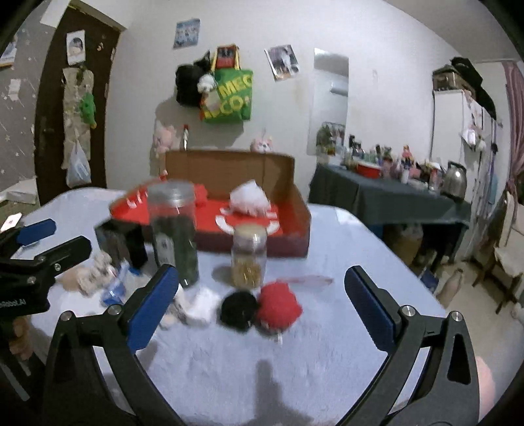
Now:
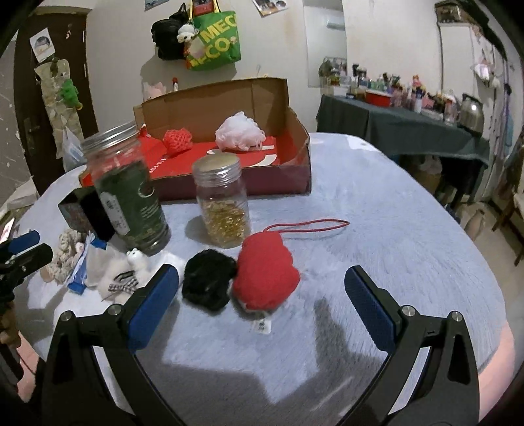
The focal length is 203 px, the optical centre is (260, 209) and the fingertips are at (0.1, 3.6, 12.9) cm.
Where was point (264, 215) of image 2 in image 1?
[271, 270]
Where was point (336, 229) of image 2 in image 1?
[323, 285]
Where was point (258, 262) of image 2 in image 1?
[275, 299]
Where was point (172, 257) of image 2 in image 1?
[208, 293]
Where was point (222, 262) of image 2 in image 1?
[248, 299]
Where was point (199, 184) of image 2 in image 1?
[236, 243]
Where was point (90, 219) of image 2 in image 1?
[129, 250]
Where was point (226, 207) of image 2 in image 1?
[248, 262]
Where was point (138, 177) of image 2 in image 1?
[189, 227]
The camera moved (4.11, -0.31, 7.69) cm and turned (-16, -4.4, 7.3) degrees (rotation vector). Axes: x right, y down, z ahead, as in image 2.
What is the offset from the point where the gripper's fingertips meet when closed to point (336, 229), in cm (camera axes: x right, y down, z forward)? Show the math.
In image 1: (323, 285)
Lens distortion: too large to triangulate
Depth ~ 18.9 cm
Right of the camera ~ 7.5 cm
Down from the camera ~ 2.0 cm
Offset = (right, down, depth) - fingertips = (7.5, 2.0, 18.9) - (0.1, 3.6, 12.9) = (7.4, -1.6, 6.0) cm
Between the fingers? no
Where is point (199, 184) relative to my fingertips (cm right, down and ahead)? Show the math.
In image 1: (236, 243)
Lens distortion: small
With the camera's turn undone = (236, 243) rotated by (16, 4.4, -7.3) degrees = (253, 188)
Shift in x = 253 - 199 = 54 px
Pixels from centre = 253 - 260 = -7 px
Depth = (focal length * move right - pixels from centre * move ahead) / shift = (203 * 4.11 - (-7) * 7.69) / 54 = (834.33 - (-53.83)) / 54 = 888.16 / 54 = 16.4 cm
Right of the camera ~ -5.1 cm
Down from the camera ~ -2.1 cm
Offset = (right, down, depth) - fingertips = (-5.1, -2.1, 16.4) - (0.1, 3.6, 12.9) = (-5.2, -5.7, 3.5) cm
Between the fingers? no
